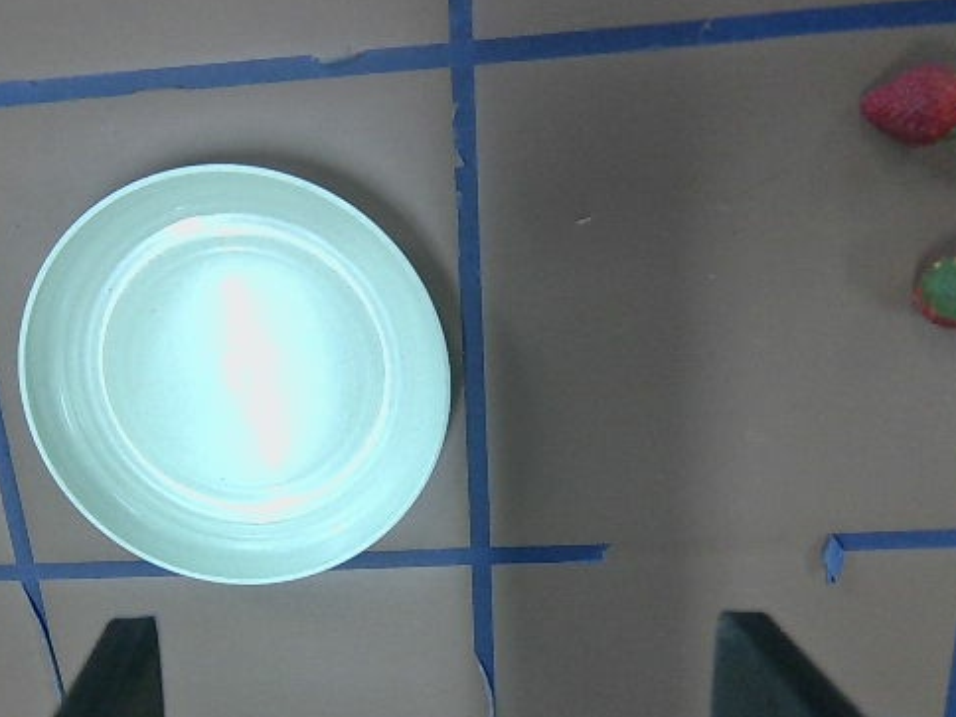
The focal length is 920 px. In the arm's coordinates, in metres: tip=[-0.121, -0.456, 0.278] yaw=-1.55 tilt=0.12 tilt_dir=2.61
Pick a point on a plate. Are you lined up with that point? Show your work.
Plate: pixel (238, 366)
Spot straight below the gripper: (445, 311)
Offset right in the picture ≈ -0.097 m
Offset up in the picture ≈ -0.024 m
Picture right, in the arm's axes = (cos(yaw), sin(yaw)) = (cos(-1.55), sin(-1.55)) = (0.021, -1.000)
Picture up, in the arm's axes = (-sin(yaw), cos(yaw)) = (1.000, 0.021)
Move = offset right · picture right + offset up · picture up = -0.097 · (0.021, -1.000) + (-0.024) · (1.000, 0.021) = (-0.026, 0.096) m
New position = tip + move = (-0.121, -0.456) + (-0.026, 0.096) = (-0.147, -0.360) m
Length of the move = √((-0.026)² + 0.096²) = 0.099 m
Lined up (within 0.02 m)? 0.099 ≥ 0.02, so no
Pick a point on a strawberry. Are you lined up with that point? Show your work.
Strawberry: pixel (921, 107)
Spot straight below the gripper: (445, 311)
Offset right in the picture ≈ 0.185 m
Offset up in the picture ≈ 0.085 m
Picture right, in the arm's axes = (cos(yaw), sin(yaw)) = (cos(-1.55), sin(-1.55)) = (0.021, -1.000)
Picture up, in the arm's axes = (-sin(yaw), cos(yaw)) = (1.000, 0.021)
Move = offset right · picture right + offset up · picture up = 0.185 · (0.021, -1.000) + 0.085 · (1.000, 0.021) = (0.089, -0.183) m
New position = tip + move = (-0.121, -0.456) + (0.089, -0.183) = (-0.032, -0.639) m
Length of the move = √(0.089² + (-0.183)²) = 0.203 m
Lined up (within 0.02 m)? 0.203 ≥ 0.02, so no
